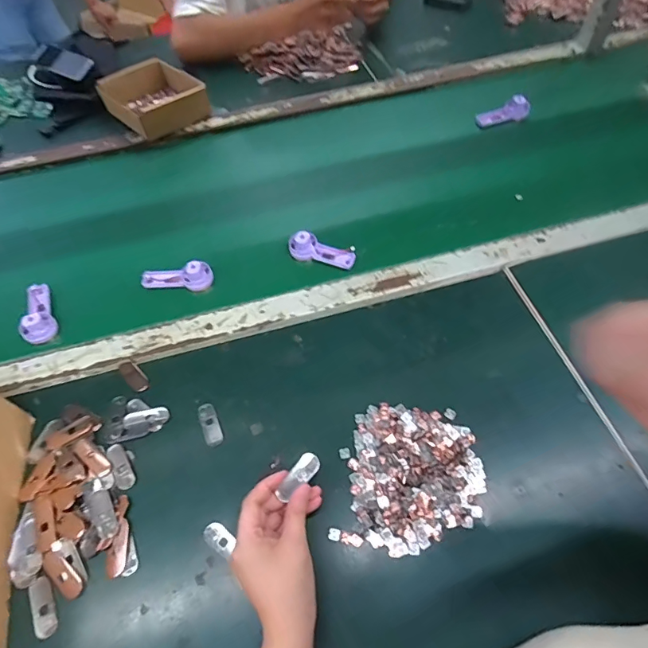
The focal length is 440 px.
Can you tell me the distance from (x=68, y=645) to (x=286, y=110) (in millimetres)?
809

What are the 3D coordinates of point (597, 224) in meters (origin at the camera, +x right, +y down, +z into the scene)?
(0.378, -0.137, 0.611)

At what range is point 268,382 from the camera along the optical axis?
20.15 inches

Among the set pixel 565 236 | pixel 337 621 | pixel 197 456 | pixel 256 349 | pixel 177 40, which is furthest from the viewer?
pixel 177 40

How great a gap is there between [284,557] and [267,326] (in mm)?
269

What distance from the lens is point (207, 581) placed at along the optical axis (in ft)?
1.342

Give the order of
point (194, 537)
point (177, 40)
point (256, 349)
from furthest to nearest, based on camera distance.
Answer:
point (177, 40) > point (256, 349) > point (194, 537)

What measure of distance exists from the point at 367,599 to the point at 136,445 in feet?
0.918

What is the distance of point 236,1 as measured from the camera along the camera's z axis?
90.2cm

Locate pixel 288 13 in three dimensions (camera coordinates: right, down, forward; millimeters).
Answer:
(-66, -575, 820)

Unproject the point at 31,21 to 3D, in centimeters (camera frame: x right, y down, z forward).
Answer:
(-88.5, -91.4, 133.8)

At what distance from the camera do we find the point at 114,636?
1.273ft

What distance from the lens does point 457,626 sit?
377 mm

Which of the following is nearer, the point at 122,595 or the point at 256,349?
the point at 122,595

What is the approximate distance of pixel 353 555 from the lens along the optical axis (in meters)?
0.411

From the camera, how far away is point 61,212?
0.864 metres

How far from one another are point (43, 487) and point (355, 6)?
0.917 meters

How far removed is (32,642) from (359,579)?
0.289 m

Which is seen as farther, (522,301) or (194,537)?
(522,301)

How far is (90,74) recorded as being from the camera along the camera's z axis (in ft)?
2.647

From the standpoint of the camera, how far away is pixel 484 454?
457mm

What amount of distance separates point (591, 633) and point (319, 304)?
40.2 cm

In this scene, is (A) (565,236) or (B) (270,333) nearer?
(B) (270,333)
